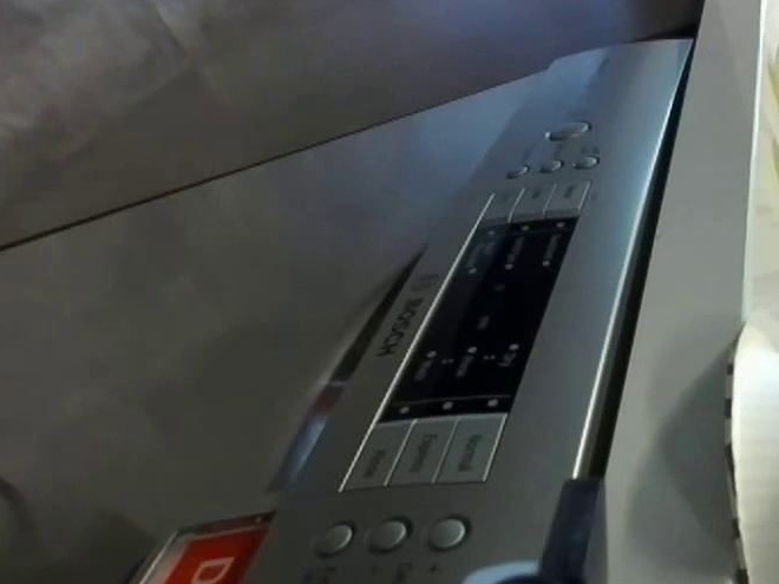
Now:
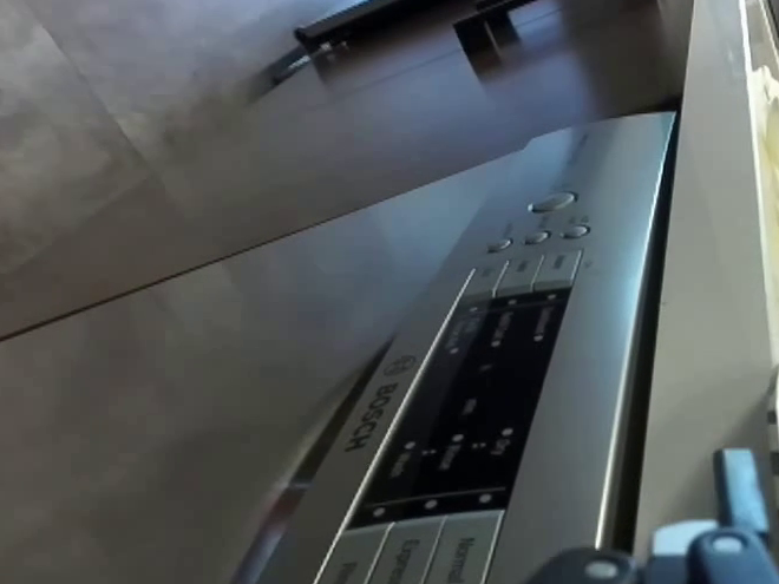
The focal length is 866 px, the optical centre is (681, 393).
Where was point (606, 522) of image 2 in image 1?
[590, 428]
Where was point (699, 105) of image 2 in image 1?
[711, 36]
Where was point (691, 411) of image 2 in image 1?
[669, 338]
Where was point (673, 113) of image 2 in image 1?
[690, 42]
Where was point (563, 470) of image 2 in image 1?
[558, 383]
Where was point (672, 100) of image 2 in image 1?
[692, 26]
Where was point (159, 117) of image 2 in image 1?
[197, 5]
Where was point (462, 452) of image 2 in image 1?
[475, 362]
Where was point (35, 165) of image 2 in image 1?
[81, 53]
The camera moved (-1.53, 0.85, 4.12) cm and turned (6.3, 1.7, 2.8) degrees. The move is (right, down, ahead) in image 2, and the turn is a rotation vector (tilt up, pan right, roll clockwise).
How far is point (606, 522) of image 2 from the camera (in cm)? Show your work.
Match in image 1: (590, 428)
Lens distortion: small
With the camera's turn undone = (590, 428) rotated by (-6.3, -1.7, -2.8) degrees = (567, 530)
Parallax in x = 567 - 606 = -39 px
Pixels from centre = 567 - 681 = -114 px
Depth = (focal length * move right - pixels from centre * move ahead) / parallax = (866 * (-1.53) - (-114) * 4.12) / (-39) = (-1324.98 - (-469.68)) / (-39) = -855.3 / (-39) = 21.9 cm
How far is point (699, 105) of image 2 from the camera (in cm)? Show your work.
Match in image 1: (711, 36)
Lens distortion: small
With the camera's turn undone = (711, 36) rotated by (-6.3, -1.7, -2.8) degrees = (670, 143)
Parallax in y = 143 - 105 = 38 px
Pixels from centre = 143 - 393 = -250 px
Depth = (focal length * move down - pixels from centre * move ahead) / parallax = (866 * 0.85 - (-250) * 4.12) / 38 = (736.1 - (-1030)) / 38 = 1766.1 / 38 = 46.5 cm
